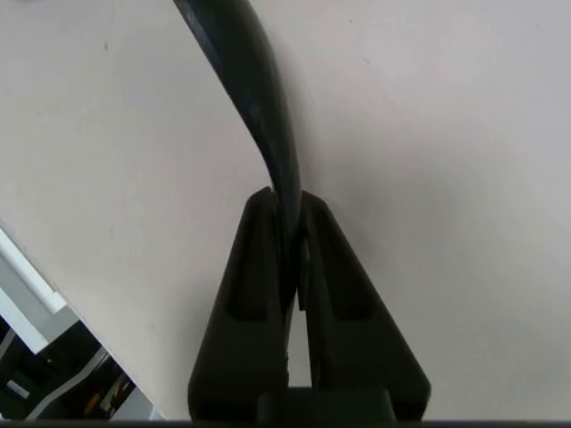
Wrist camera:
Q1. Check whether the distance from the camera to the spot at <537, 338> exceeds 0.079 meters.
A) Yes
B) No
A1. A

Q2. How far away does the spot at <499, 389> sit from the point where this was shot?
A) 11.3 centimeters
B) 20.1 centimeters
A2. A

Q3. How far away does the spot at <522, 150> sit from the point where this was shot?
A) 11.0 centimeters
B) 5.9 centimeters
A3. A

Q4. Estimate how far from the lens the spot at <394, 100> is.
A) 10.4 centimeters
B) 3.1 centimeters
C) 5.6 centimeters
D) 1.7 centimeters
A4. A

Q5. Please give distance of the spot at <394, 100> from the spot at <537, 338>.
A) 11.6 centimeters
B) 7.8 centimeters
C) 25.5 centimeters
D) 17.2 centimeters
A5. B

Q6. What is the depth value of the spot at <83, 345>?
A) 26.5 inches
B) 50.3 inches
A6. A

